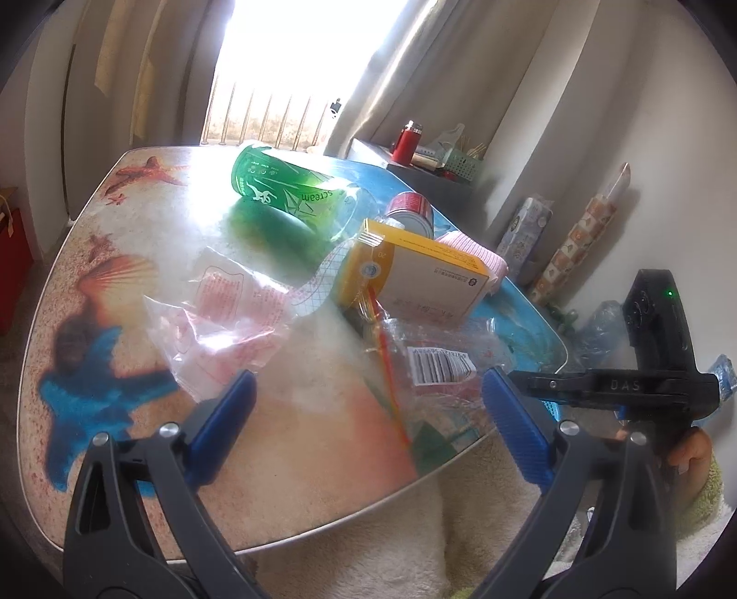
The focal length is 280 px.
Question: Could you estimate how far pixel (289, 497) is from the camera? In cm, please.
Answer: Along the camera's viewing axis, pixel (289, 497) is 11.4 cm out.

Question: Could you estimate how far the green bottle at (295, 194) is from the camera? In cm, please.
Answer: Along the camera's viewing axis, the green bottle at (295, 194) is 27.4 cm out.

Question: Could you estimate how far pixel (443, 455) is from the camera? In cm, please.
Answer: Along the camera's viewing axis, pixel (443, 455) is 16.2 cm out.

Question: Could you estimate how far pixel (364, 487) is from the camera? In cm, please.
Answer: Along the camera's viewing axis, pixel (364, 487) is 13.2 cm out.

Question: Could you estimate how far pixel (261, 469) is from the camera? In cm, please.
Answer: Along the camera's viewing axis, pixel (261, 469) is 11.9 cm out.

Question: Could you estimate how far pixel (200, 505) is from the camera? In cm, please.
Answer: Along the camera's viewing axis, pixel (200, 505) is 4.1 cm out.

